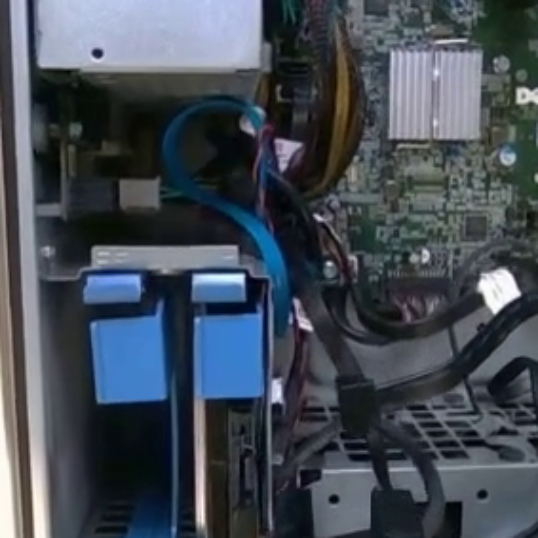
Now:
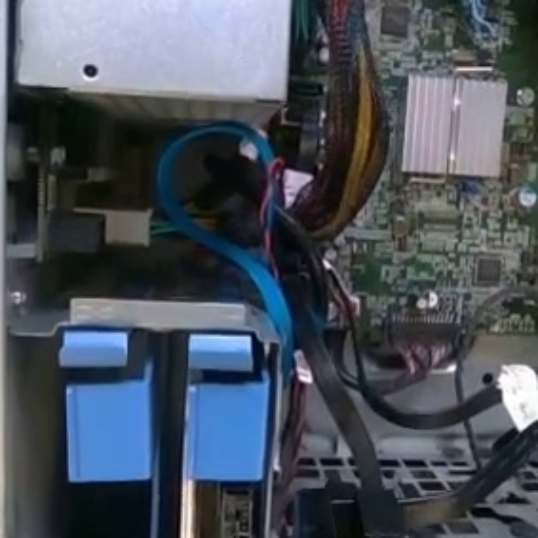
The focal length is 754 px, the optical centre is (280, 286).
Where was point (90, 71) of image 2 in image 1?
[97, 53]
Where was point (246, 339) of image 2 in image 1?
[240, 276]
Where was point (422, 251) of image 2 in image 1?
[413, 212]
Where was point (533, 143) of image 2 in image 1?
[511, 107]
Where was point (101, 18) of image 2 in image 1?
[104, 8]
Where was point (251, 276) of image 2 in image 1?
[249, 230]
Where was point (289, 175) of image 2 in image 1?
[283, 144]
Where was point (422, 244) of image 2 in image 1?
[413, 205]
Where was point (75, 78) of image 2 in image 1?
[85, 60]
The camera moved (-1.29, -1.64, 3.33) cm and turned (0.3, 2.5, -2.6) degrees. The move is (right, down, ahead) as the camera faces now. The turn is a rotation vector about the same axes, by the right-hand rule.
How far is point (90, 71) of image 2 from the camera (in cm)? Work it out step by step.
In image 1: (97, 53)
Lens distortion: small
With the camera's turn undone = (97, 53) rotated by (-0.3, -2.5, 2.6) degrees = (73, 46)
Parallax in y = 46 - 71 = -25 px
Pixels from centre = 46 - 286 = -240 px
Depth = (focal length × move down - pixels from centre × move ahead) / parallax = (754 × (-1.64) - (-240) × 3.33) / (-25) = (-1236.56 - (-799.2)) / (-25) = -437.36 / (-25) = 17.5 cm
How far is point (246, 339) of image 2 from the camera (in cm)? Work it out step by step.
In image 1: (240, 276)
Lens distortion: small
With the camera's turn undone = (240, 276) rotated by (-0.3, -2.5, 2.6) degrees = (207, 277)
Parallax in y = 277 - 339 = -62 px
Pixels from centre = 277 - 286 = -9 px
Depth = (focal length × move down - pixels from centre × move ahead) / parallax = (754 × (-1.64) - (-9) × 3.33) / (-62) = (-1236.56 - (-29.97)) / (-62) = -1206.59 / (-62) = 19.5 cm
